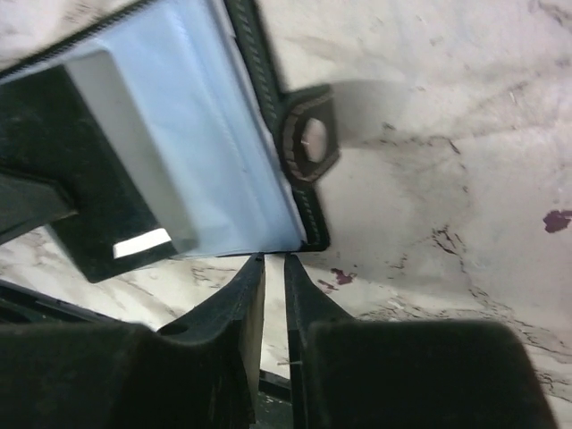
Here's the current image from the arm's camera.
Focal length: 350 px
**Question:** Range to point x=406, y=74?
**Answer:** It's roughly 10.1 centimeters from the lens.

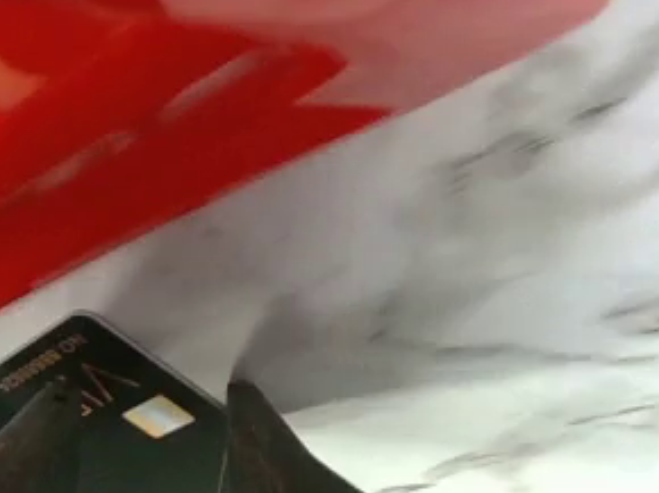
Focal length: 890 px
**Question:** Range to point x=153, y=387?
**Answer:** It's roughly 14.8 centimeters from the lens.

